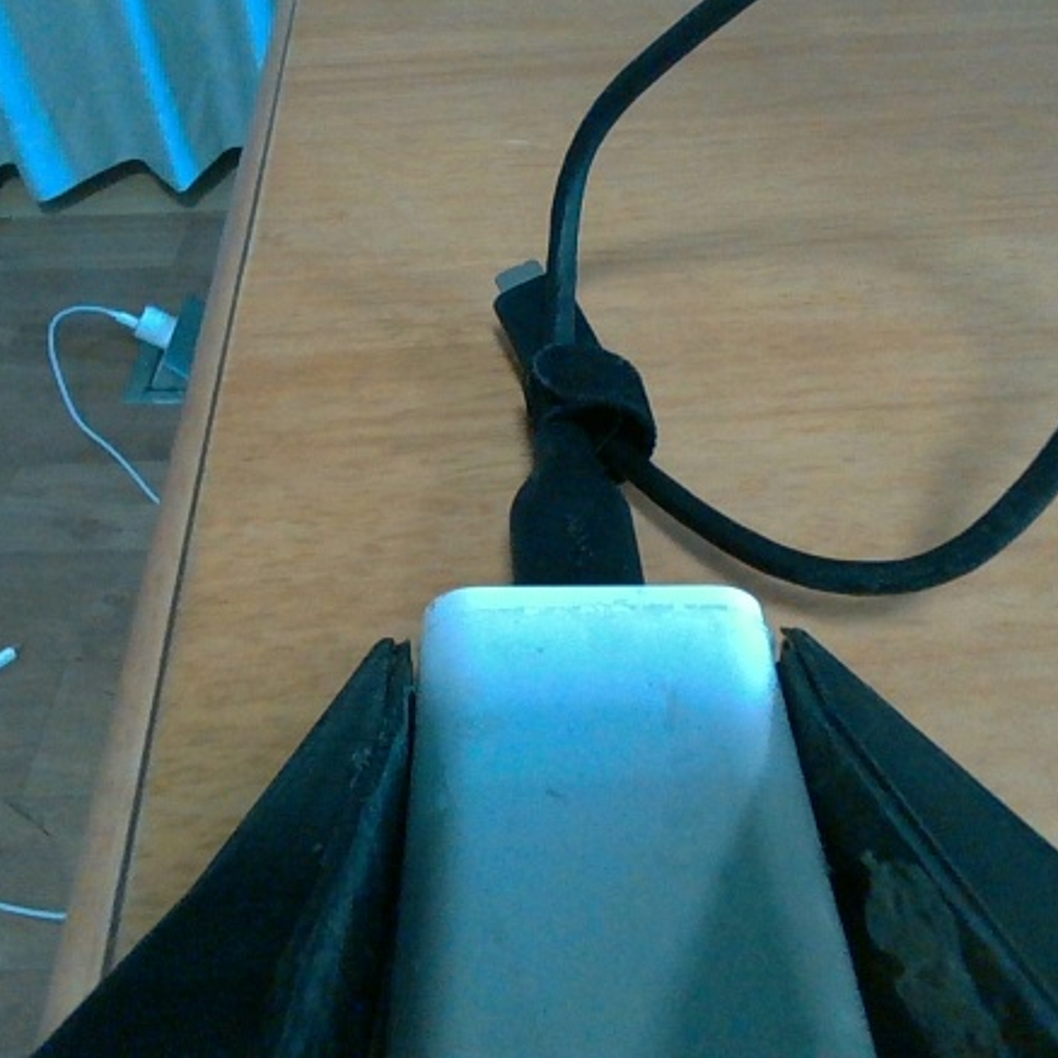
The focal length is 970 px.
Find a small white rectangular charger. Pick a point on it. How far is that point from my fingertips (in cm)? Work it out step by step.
Where the fingertips would meet: at (571, 695), depth ≈ 10.2 cm
Small white rectangular charger: at (597, 865), depth ≈ 7.9 cm
Ahead = object depth − fingertip depth = 7.9 − 10.2 = -2.3 cm
Right of the fingertips ≈ 0.0 cm
Down from the fingertips ≈ 0.9 cm
Total distance = √(ahead² + right² + down²) = √((-2.3)² + 0.0² + 0.9²) = 2.5 cm
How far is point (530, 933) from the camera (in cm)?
7.6
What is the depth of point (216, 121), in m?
1.179
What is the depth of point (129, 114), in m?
1.165
